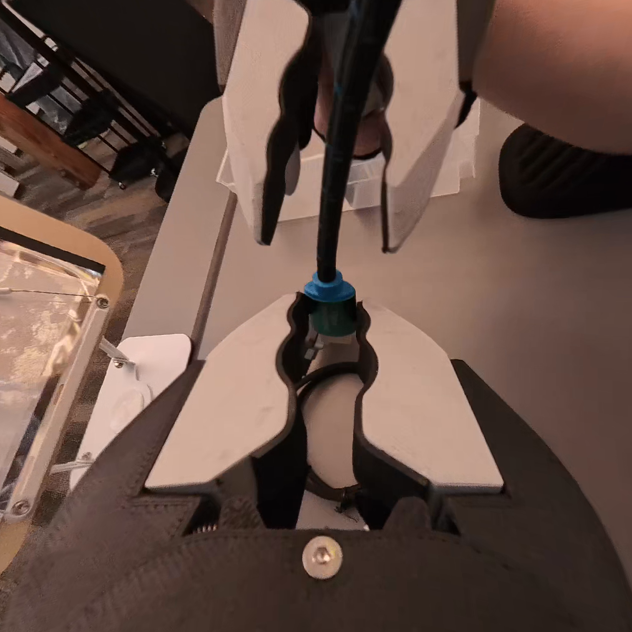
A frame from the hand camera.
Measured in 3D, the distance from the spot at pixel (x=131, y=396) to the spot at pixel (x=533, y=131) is 590 millimetres.
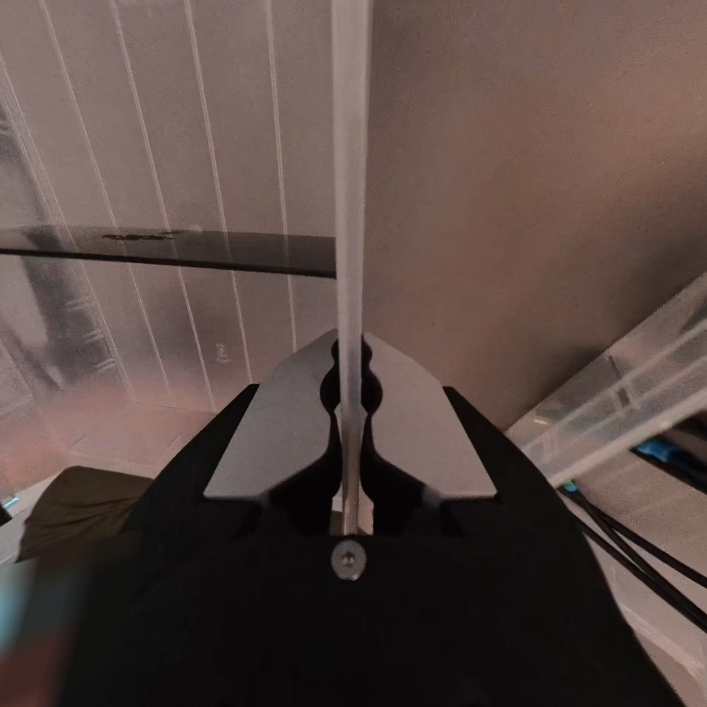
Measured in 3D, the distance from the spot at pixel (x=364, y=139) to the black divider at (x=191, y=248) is 129 millimetres.
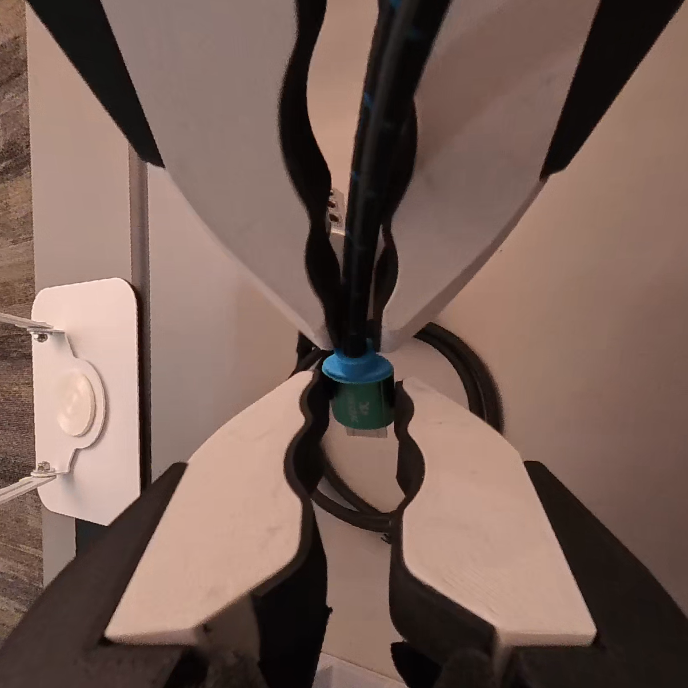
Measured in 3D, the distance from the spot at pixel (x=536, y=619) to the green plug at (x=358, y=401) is 76 millimetres.
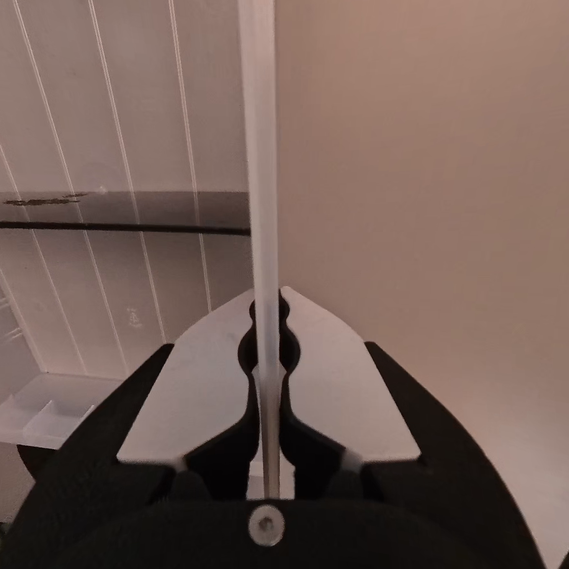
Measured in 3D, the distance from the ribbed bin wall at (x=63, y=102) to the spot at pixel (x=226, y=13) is 88 millimetres.
